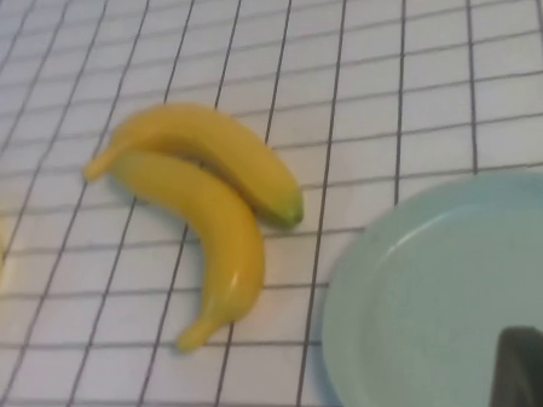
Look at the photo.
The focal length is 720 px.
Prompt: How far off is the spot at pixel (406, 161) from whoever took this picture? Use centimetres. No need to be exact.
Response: 46 cm

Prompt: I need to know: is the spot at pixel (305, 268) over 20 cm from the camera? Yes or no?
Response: yes

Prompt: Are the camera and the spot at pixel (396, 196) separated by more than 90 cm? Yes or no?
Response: no

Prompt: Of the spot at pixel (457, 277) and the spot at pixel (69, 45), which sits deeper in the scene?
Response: the spot at pixel (69, 45)

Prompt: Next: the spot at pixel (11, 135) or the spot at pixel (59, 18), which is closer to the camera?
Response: the spot at pixel (11, 135)

